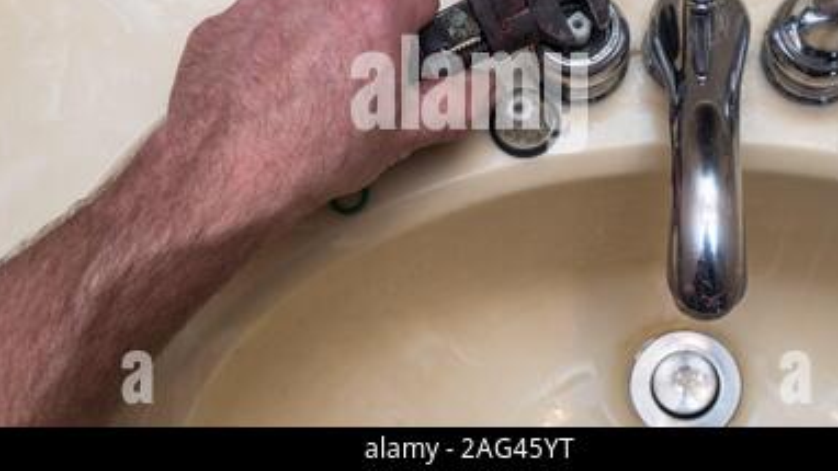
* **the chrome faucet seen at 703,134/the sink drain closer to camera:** chrome faucet
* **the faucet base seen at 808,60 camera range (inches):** 30.9
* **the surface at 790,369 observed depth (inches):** 34.6
